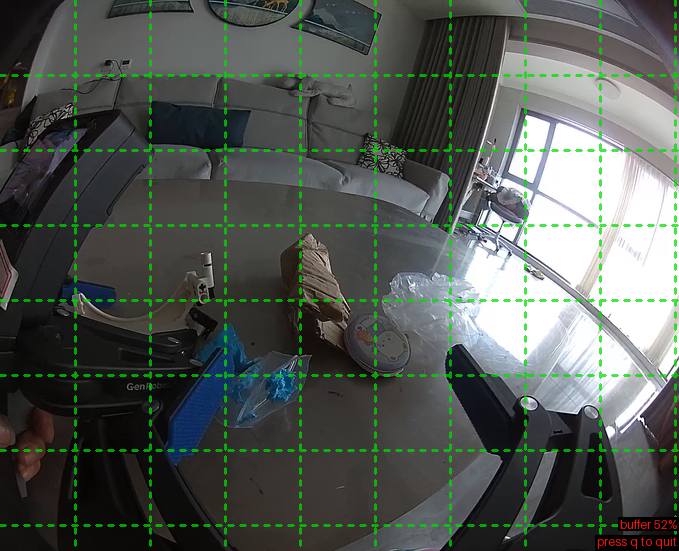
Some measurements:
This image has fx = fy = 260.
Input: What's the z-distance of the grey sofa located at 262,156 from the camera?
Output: 1257 mm
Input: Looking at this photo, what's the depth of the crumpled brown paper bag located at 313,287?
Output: 182 mm
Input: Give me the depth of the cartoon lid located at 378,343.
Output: 198 mm
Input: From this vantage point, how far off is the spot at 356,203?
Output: 686 mm
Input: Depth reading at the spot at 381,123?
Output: 2148 mm
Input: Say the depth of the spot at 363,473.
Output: 121 mm
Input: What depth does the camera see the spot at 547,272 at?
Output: 2696 mm
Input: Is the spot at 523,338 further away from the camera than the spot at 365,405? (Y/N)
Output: Y
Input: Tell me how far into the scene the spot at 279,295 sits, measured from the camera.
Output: 247 mm
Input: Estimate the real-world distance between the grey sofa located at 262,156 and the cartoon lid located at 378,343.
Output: 1353 mm
